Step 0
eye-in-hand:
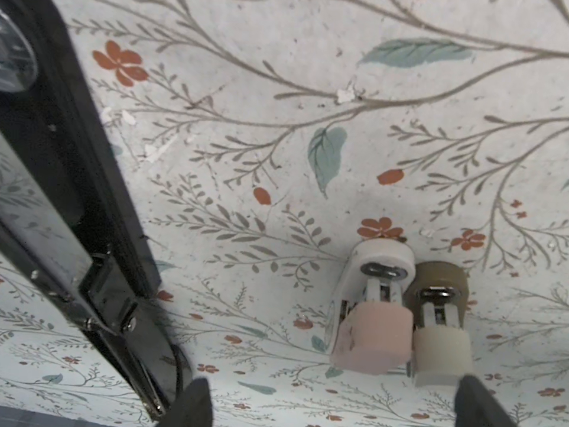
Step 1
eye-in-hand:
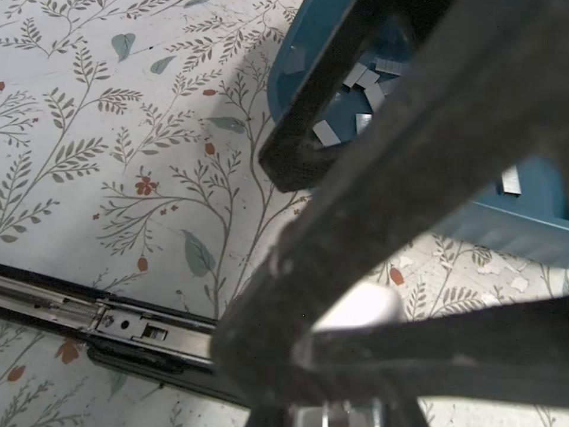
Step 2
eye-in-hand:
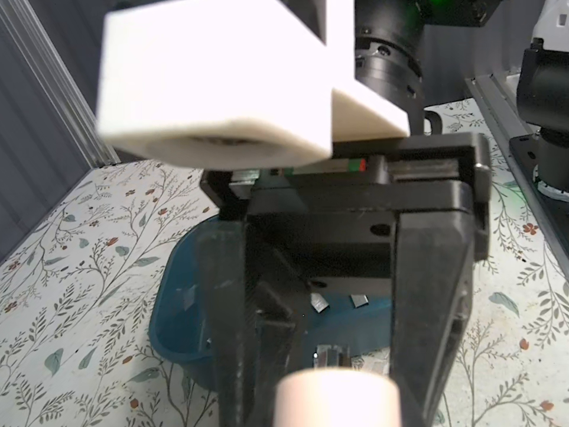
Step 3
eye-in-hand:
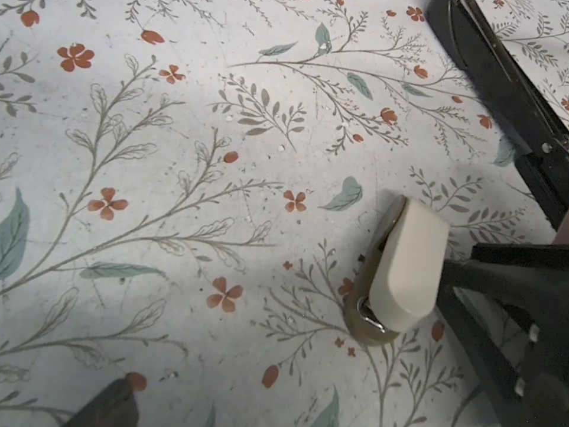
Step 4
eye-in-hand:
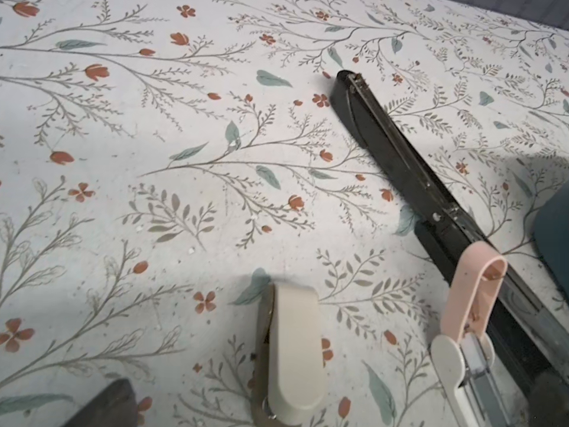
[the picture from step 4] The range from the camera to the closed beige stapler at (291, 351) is 19.0 cm.
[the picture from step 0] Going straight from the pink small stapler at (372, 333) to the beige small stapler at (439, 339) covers 2.9 cm.
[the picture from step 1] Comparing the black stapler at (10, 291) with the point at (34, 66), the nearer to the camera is the black stapler at (10, 291).
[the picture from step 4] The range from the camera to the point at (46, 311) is 21.0 cm.
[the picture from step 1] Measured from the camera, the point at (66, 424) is 21.8 cm away.
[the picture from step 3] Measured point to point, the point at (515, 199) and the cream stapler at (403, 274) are 13.3 cm apart.
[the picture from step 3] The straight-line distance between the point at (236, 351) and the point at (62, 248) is 7.9 cm.
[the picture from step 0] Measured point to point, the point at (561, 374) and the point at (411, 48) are 23.2 cm apart.
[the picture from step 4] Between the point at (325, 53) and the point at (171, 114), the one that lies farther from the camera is the point at (325, 53).
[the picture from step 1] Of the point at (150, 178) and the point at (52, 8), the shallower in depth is the point at (150, 178).
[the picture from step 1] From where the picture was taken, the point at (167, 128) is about 29.6 cm away.
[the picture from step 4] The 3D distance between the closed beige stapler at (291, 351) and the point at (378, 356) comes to 7.5 cm.
